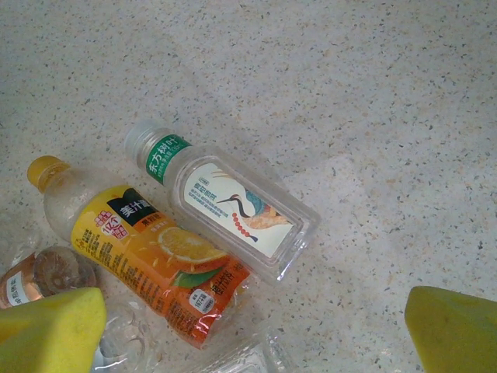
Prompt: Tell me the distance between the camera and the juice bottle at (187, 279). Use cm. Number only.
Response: 19.2

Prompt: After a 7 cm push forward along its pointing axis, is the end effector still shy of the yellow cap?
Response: yep

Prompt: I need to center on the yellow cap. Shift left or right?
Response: left

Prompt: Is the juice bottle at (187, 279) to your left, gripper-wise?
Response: yep

